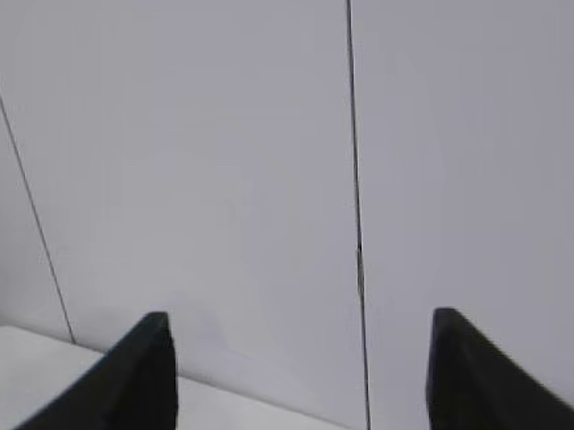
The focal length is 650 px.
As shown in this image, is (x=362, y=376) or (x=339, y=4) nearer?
(x=339, y=4)

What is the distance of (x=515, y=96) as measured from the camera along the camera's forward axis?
0.404 meters

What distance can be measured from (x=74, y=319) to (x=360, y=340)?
14.89 inches

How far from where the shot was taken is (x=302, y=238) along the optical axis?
1.803 ft

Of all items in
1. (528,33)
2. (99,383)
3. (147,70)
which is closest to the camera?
(99,383)

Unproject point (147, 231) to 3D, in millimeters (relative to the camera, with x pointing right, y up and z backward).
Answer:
(-137, -16, -641)

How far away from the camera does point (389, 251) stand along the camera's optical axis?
0.514 meters

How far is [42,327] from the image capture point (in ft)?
2.696

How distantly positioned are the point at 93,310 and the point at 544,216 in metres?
0.519

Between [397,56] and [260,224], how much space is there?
0.202 meters

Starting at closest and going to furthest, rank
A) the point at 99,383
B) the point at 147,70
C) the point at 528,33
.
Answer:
the point at 99,383
the point at 528,33
the point at 147,70

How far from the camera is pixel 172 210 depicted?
0.609 metres

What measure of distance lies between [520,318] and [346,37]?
0.245m

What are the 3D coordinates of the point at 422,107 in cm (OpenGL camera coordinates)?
(9.3, 7.3, -44.0)

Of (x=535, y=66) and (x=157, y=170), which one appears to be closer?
(x=535, y=66)

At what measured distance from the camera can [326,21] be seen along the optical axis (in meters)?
0.442

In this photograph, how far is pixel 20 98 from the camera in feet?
2.082

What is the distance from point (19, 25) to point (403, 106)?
14.21 inches

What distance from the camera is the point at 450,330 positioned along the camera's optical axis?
4.16 inches

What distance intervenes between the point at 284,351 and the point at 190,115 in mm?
247

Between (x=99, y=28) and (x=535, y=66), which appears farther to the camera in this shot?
(x=99, y=28)

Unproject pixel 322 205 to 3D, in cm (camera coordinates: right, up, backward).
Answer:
(2.9, 0.8, -52.3)

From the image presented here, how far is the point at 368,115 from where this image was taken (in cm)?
46.6
